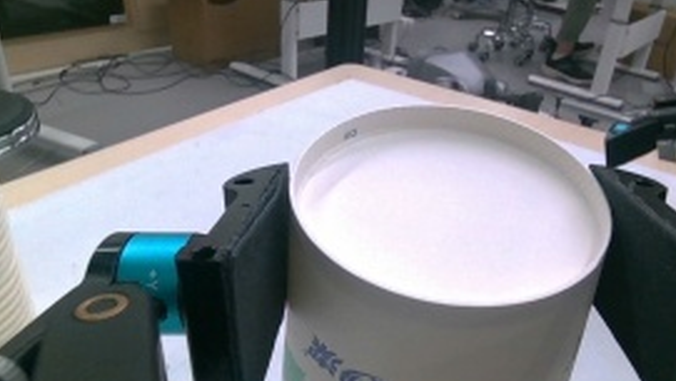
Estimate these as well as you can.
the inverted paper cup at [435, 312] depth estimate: 3.0 in
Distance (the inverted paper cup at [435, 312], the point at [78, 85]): 100.8 in
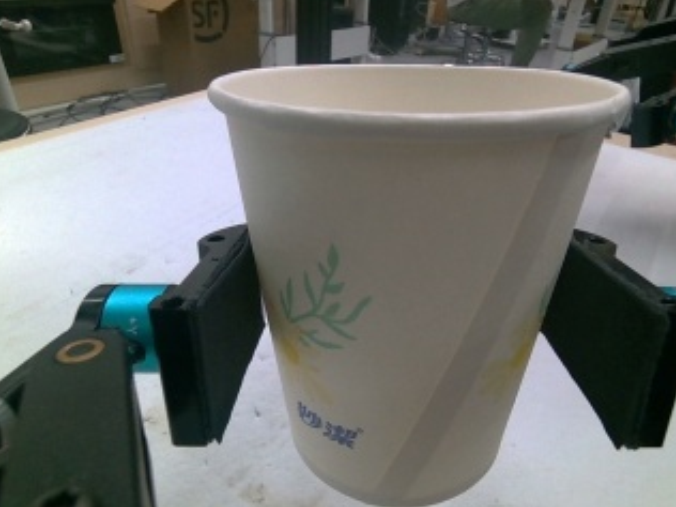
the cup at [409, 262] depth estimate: 2.5 in
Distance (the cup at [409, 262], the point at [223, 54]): 105.5 in
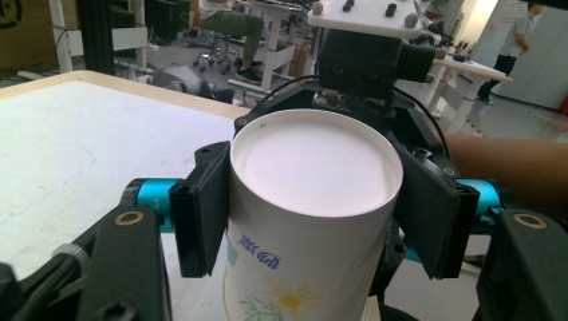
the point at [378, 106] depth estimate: 6.5 in
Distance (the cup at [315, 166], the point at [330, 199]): 0.6 in
